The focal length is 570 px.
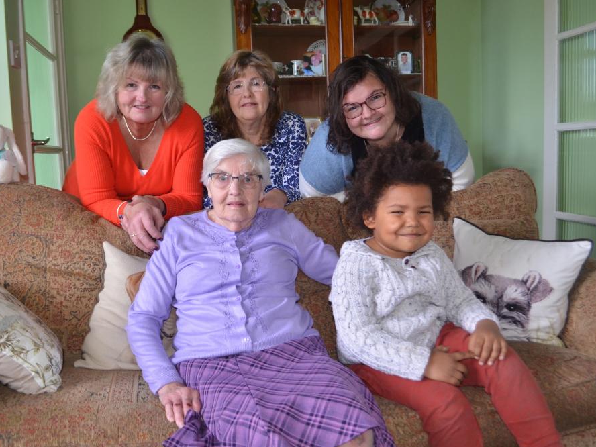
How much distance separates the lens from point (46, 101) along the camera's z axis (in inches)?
131

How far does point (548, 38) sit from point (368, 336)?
8.45 ft

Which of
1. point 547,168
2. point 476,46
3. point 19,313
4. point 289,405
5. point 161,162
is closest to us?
point 289,405

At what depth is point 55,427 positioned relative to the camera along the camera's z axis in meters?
1.26

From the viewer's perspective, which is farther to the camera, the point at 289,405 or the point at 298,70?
the point at 298,70

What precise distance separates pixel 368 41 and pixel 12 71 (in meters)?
2.26

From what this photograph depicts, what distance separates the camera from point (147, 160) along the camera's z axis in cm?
205

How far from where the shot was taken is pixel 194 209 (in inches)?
78.1

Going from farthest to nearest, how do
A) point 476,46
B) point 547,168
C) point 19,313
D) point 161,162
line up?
point 476,46, point 547,168, point 161,162, point 19,313

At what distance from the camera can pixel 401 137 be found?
6.90 feet

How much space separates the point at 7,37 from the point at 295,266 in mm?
1715

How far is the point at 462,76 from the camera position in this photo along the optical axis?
14.0 ft

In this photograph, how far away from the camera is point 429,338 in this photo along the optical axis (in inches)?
57.8

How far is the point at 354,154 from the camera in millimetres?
2088

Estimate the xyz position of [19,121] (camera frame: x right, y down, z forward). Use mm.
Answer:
(-1250, -457, 2584)

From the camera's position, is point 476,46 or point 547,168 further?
point 476,46

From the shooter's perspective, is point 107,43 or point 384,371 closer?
point 384,371

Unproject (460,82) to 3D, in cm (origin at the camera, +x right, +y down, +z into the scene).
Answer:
(122, -105, 428)

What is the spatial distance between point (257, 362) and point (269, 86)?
1.28 meters

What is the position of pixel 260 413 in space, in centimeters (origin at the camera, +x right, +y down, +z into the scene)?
(-8, 39, 118)

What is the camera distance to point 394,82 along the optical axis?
2.02 metres

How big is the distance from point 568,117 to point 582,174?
34 cm

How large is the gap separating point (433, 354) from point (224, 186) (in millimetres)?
673
